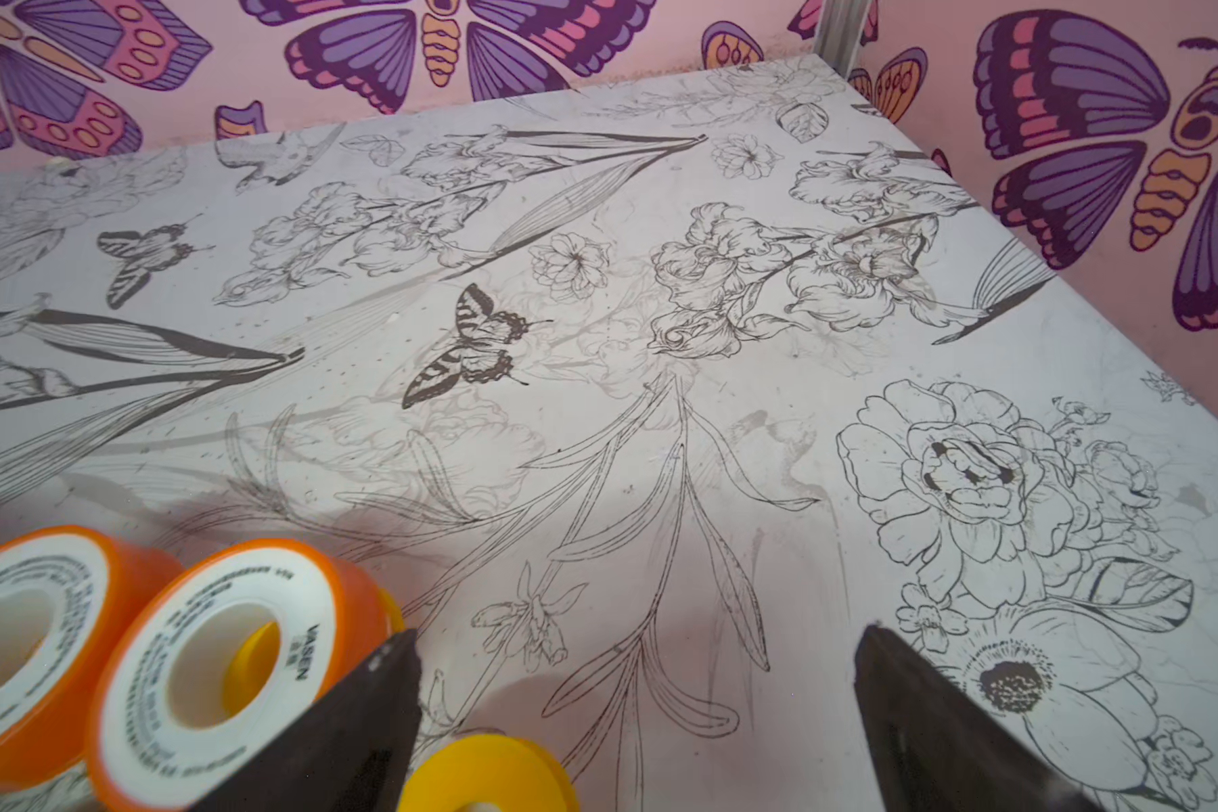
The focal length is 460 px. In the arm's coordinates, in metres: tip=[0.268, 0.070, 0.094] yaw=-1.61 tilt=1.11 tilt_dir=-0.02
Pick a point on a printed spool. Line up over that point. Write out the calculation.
Printed spool: pixel (169, 742)
Going straight down, the gripper lands at: (650, 707)
Offset right in the picture ~ -0.131 m
Offset up in the picture ~ -0.013 m
Picture right, in the arm's axes = (cos(yaw), sin(yaw)) = (cos(-1.61), sin(-1.61)) = (-0.039, -0.999)
Picture up, in the arm's axes = (-sin(yaw), cos(yaw)) = (0.999, -0.039)
Move = offset right * picture right + offset up * picture up = -0.131 * (-0.039, -0.999) + (-0.013) * (0.999, -0.039) = (-0.008, 0.131) m
Goal = tip + move = (0.268, 0.070) + (-0.008, 0.131) = (0.260, 0.201) m
Distance to move = sqrt((-0.008)**2 + 0.131**2) = 0.131 m
Already lined up (within 0.02 m)? 0.131 >= 0.02, so no
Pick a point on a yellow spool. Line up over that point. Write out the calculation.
Yellow spool: pixel (503, 771)
Going straight down, the gripper lands at: (650, 707)
Offset right in the picture ~ -0.044 m
Offset up in the picture ~ -0.018 m
Picture right, in the arm's axes = (cos(yaw), sin(yaw)) = (cos(-1.61), sin(-1.61)) = (-0.039, -0.999)
Picture up, in the arm's axes = (-sin(yaw), cos(yaw)) = (0.999, -0.039)
Move = offset right * picture right + offset up * picture up = -0.044 * (-0.039, -0.999) + (-0.018) * (0.999, -0.039) = (-0.016, 0.045) m
Goal = tip + move = (0.268, 0.070) + (-0.016, 0.045) = (0.252, 0.115) m
Distance to move = sqrt((-0.016)**2 + 0.045**2) = 0.048 m
Already lined up (within 0.02 m)? 0.048 >= 0.02, so no
